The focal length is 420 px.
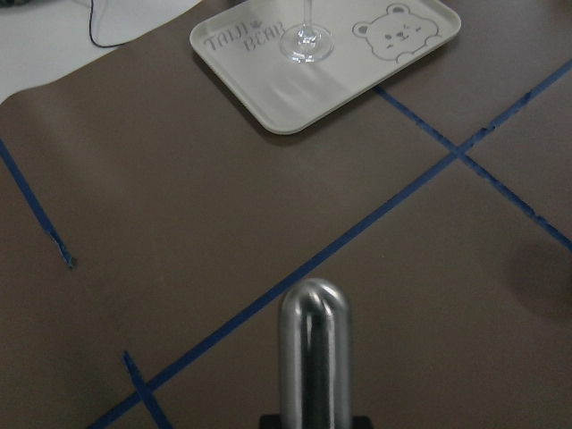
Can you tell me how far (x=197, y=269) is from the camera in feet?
1.394

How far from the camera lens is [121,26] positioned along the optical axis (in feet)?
2.010

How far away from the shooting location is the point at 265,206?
45.8 cm

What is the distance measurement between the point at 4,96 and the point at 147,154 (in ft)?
0.750

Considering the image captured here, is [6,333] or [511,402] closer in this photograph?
[511,402]

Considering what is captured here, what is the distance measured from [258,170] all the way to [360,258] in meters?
0.155

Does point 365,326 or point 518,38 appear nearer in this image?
point 365,326

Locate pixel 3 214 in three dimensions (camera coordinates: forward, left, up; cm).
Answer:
(46.6, 31.9, 0.2)

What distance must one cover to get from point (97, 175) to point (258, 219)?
7.91 inches

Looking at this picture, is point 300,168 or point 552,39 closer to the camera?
point 300,168

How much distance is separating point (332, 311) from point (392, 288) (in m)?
0.313

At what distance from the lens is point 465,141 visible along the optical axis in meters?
0.489

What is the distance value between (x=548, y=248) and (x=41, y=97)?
2.086 ft

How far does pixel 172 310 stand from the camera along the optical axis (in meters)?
0.405

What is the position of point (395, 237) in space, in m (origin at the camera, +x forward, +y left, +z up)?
(0.436, -0.114, -0.021)

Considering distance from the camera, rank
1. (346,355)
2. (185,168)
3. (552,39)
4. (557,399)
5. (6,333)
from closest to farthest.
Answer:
(346,355) < (557,399) < (6,333) < (185,168) < (552,39)

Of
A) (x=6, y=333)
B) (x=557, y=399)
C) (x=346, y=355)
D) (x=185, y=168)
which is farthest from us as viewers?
(x=185, y=168)

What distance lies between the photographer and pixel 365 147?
0.492 m

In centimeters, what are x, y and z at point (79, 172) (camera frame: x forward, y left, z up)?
(48.9, 24.4, 5.2)

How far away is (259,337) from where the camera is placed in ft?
1.279

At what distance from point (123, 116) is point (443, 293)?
17.01 inches

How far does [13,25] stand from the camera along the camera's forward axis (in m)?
0.633

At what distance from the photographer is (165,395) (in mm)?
368
